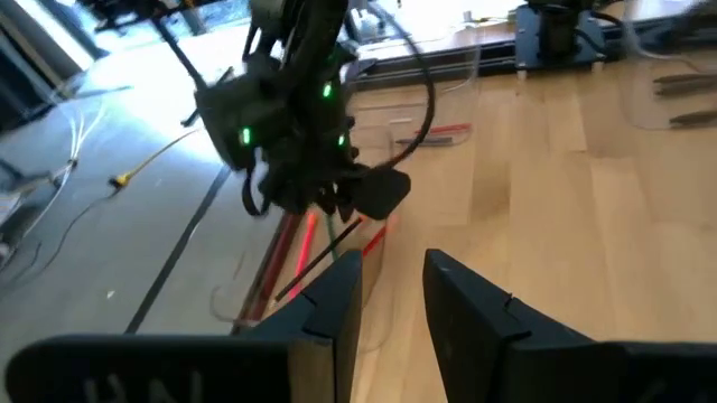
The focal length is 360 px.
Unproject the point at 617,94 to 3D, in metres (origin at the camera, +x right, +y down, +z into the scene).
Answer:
(0.363, -0.157, 0.509)

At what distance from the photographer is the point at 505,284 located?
389 mm

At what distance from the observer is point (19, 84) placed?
3.619 meters

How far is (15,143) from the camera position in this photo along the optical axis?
3.454m

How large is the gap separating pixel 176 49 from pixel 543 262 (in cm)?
302.9

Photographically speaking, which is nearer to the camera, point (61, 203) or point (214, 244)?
point (214, 244)

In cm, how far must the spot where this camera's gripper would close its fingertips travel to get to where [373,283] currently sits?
33.7

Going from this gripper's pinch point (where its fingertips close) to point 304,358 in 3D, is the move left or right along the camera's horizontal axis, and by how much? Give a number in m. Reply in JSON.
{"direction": "left", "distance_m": 0.017}

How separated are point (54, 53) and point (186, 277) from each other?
12.623 feet

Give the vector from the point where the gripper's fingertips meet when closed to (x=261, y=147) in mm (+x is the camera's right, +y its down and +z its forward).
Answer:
(-98, -70, 208)

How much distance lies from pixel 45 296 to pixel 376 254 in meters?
2.418

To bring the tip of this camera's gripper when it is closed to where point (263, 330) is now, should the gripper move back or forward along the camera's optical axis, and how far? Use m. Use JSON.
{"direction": "back", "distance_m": 0.048}

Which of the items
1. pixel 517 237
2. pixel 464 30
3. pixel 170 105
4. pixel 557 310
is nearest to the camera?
pixel 557 310

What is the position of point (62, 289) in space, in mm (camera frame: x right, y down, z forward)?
(-1675, 472, 2007)

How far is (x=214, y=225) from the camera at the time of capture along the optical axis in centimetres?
196.0

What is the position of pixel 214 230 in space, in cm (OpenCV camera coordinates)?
(-78.5, 13.3, 193.2)

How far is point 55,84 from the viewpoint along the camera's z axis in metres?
3.964

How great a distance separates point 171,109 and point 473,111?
312.7 centimetres

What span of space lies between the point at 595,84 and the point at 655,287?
0.327 metres

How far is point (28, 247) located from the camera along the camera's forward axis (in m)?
2.395

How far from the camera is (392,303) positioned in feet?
1.363

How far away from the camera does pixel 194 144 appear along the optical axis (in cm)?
258.3

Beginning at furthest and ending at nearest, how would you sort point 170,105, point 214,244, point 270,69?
point 170,105 > point 214,244 > point 270,69

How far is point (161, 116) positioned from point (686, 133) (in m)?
3.380

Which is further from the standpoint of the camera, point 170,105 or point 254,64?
point 170,105

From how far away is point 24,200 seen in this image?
8.775 feet

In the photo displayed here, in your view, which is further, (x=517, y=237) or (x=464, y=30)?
(x=464, y=30)
